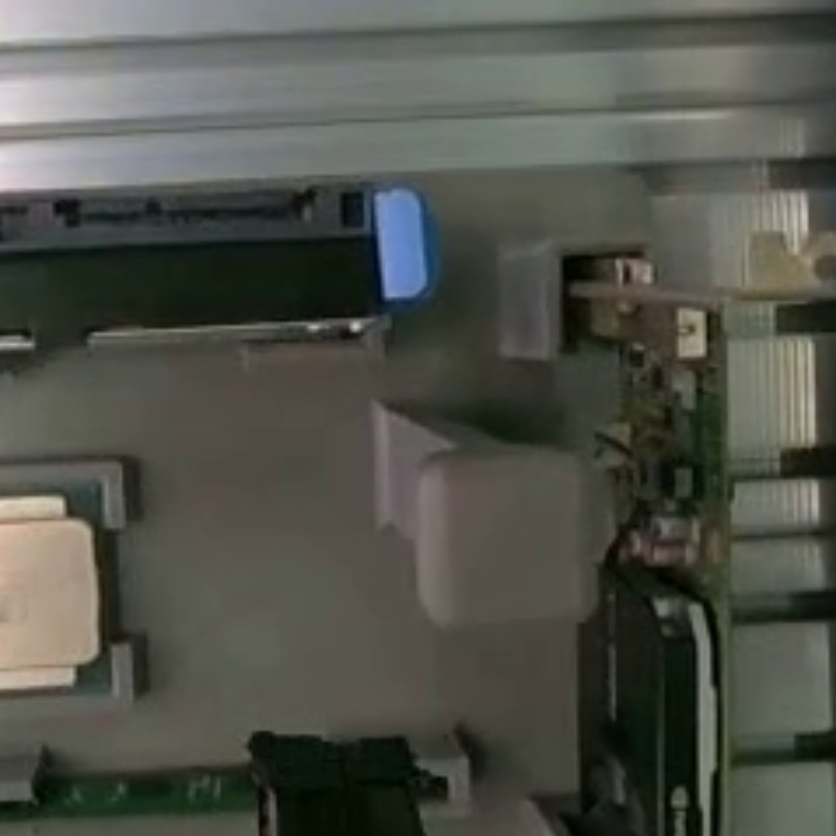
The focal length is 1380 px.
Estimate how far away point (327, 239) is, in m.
0.22
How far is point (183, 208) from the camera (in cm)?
21.9
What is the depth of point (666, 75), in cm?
37.5
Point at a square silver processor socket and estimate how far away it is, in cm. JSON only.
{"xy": [12, 568], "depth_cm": 35.1}
